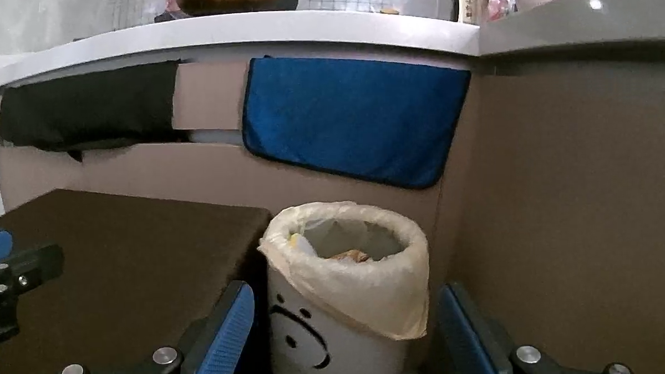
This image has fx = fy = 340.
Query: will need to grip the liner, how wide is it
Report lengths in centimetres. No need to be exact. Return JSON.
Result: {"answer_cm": 22}
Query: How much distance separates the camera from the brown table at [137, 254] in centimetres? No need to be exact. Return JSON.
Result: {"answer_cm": 41}
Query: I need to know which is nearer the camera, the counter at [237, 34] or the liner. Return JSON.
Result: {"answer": "liner"}
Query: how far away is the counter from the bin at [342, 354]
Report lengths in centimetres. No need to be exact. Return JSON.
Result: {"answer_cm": 51}
